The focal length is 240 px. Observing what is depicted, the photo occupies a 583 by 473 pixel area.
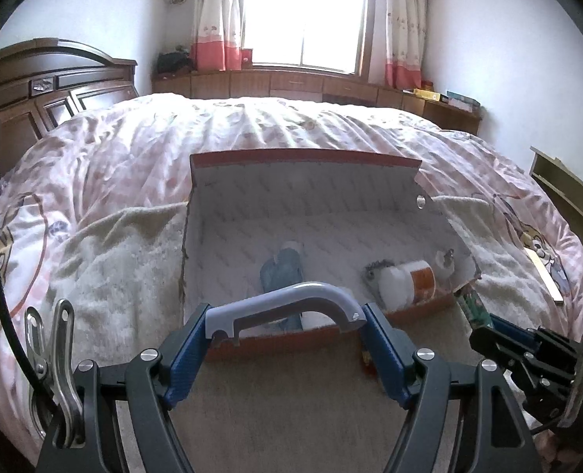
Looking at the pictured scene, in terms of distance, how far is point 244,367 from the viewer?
0.545 feet

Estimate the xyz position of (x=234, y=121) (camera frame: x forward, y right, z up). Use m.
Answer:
(0.505, -0.132, 0.269)

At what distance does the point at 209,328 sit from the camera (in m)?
0.095

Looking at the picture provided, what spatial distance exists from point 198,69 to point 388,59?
2.111 metres

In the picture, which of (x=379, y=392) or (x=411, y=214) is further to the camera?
(x=411, y=214)

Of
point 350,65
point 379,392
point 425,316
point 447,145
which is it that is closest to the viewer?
point 379,392

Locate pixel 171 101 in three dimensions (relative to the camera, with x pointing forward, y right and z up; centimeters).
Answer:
(88.9, -55.8, 63.6)

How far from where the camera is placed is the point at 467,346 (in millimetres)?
186

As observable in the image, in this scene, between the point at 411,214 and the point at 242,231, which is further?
the point at 411,214

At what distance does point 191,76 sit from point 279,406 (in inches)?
98.51

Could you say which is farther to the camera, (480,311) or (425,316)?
(425,316)

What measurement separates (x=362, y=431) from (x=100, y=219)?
1.265ft

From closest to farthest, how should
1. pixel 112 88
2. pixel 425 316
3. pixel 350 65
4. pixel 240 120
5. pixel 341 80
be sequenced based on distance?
1. pixel 425 316
2. pixel 240 120
3. pixel 112 88
4. pixel 341 80
5. pixel 350 65

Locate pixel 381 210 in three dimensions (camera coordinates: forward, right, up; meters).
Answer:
(0.324, 0.128, 0.037)

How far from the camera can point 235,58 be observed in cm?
195.2

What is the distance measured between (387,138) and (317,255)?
16.91 inches

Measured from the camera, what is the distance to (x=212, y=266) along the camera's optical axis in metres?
0.231

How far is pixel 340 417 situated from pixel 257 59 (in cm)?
301.5

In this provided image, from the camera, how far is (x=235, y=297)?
0.209 metres

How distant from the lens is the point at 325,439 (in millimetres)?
129

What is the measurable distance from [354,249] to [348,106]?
1356 millimetres

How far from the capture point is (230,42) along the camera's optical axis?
6.010ft

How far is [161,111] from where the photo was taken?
68.7 centimetres
